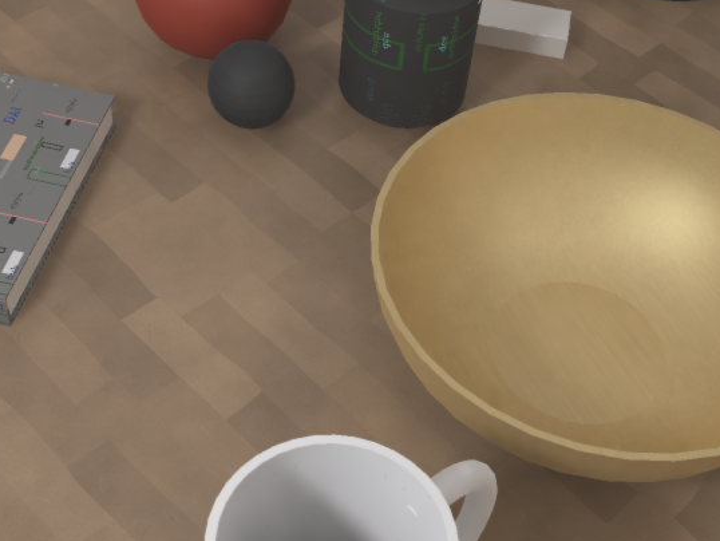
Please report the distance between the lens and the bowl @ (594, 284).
about 54.3 centimetres
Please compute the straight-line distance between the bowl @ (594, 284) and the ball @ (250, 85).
about 18.5 centimetres
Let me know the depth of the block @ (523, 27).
about 64.8 centimetres
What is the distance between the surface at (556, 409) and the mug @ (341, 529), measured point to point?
about 13.6 centimetres
